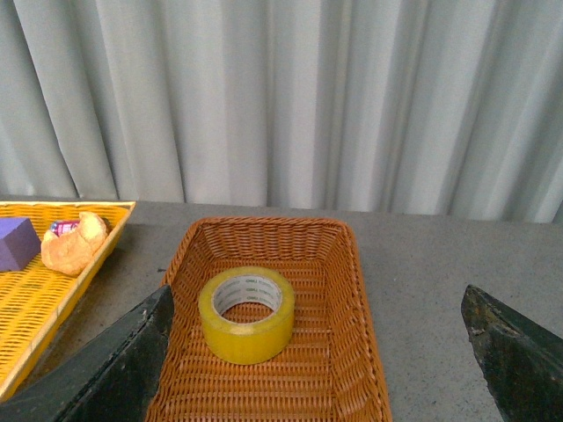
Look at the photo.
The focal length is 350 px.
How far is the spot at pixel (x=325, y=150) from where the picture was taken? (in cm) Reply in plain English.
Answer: It's 69 centimetres away.
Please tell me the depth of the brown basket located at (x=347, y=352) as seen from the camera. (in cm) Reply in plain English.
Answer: 37 centimetres, roughly.
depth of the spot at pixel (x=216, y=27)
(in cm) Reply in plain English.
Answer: Depth: 55 centimetres.
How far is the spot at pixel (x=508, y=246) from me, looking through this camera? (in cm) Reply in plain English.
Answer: Estimated at 61 centimetres.
